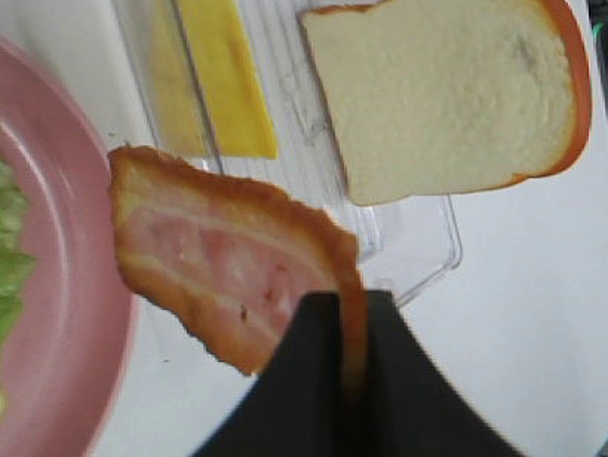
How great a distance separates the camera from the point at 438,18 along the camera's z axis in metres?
0.321

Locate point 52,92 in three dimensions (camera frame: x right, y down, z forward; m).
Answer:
(-0.089, -0.048, 0.261)

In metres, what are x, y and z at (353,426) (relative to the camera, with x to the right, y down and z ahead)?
(0.006, 0.025, 0.097)

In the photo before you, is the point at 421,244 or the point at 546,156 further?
the point at 421,244

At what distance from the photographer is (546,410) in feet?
1.817

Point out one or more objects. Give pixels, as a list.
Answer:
- bacon strip [227,258]

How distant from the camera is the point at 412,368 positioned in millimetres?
93

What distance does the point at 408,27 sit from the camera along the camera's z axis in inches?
13.03

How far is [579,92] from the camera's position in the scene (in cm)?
30.0

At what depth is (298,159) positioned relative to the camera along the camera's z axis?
0.378 meters

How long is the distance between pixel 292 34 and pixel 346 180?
0.083 meters

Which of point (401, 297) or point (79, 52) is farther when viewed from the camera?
point (401, 297)

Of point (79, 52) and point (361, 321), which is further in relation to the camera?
point (79, 52)

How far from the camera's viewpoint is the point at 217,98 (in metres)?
0.270

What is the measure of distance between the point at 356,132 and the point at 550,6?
11.7 centimetres

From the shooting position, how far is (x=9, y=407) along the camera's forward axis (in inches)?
11.12

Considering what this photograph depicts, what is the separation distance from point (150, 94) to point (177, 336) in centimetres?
10.8

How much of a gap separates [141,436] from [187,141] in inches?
5.05
